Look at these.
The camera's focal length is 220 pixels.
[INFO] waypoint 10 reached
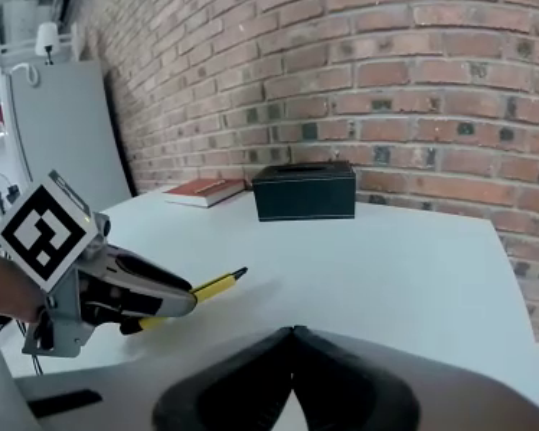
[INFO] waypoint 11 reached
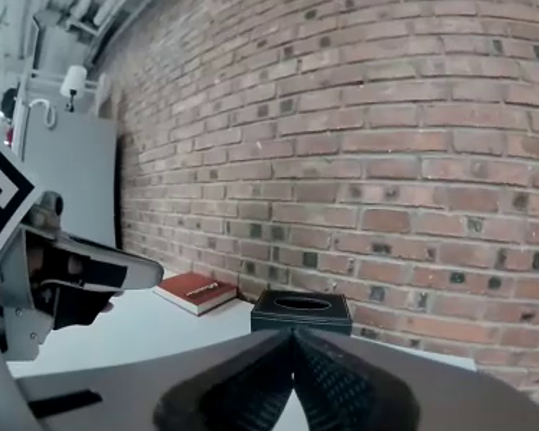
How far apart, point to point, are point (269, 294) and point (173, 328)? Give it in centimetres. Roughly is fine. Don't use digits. twenty-six centimetres
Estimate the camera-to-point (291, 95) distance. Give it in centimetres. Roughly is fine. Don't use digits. fifty-four centimetres
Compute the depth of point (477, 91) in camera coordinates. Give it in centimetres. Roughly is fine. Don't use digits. thirty centimetres
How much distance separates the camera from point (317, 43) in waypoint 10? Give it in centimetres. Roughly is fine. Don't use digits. forty-one centimetres
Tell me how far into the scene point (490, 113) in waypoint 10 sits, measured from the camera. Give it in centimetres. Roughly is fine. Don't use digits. twenty-six centimetres
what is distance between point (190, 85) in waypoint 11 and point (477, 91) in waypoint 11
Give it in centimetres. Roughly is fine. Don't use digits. ninety-three centimetres
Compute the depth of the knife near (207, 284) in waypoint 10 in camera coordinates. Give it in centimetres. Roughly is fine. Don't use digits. twenty-four centimetres
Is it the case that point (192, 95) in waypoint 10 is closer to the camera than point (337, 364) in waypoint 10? no
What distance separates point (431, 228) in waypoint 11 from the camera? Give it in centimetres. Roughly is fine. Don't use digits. thirty-eight centimetres
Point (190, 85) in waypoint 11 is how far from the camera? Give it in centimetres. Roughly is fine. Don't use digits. seventy-nine centimetres
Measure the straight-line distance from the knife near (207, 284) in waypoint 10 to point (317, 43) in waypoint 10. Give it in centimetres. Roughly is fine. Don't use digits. fifty-two centimetres
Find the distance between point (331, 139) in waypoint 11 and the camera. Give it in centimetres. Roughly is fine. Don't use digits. forty-nine centimetres
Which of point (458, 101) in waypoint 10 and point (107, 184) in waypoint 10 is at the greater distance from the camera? point (107, 184) in waypoint 10
